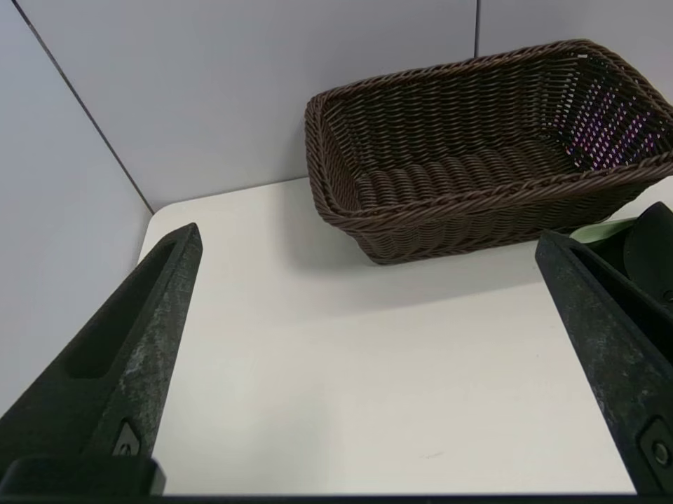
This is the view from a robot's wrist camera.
Pixel <233, 138> vs pixel <664, 265>: is the first one farther from the camera?
1: No
2: Yes
=> 2
i need the depth for pixel <252, 180>
1: 0.878 metres
2: 0.551 metres
=> 2
Does the camera see pixel <93, 360> at a greater distance than pixel <468, 428>?
1: Yes
2: No
=> 2
Farther one, pixel <489, 25> or pixel <411, 354>?
1: pixel <411, 354>
2: pixel <489, 25>
=> 2
